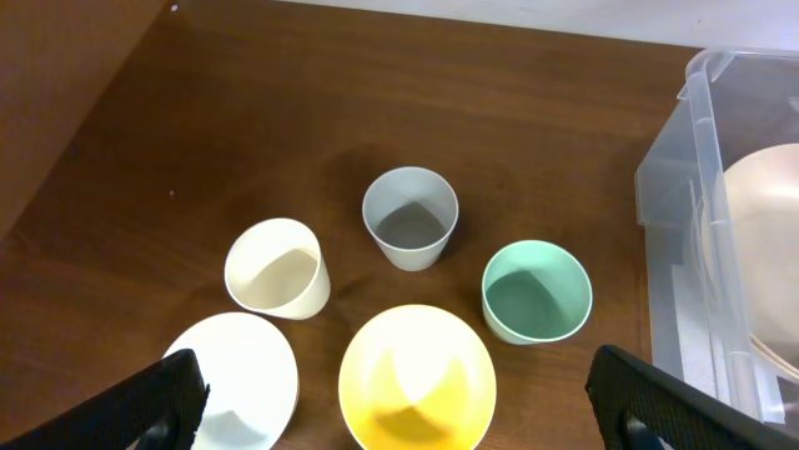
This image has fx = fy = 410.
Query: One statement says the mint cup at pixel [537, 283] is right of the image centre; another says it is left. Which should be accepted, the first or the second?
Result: The first.
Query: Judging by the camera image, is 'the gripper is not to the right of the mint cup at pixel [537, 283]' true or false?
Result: True.
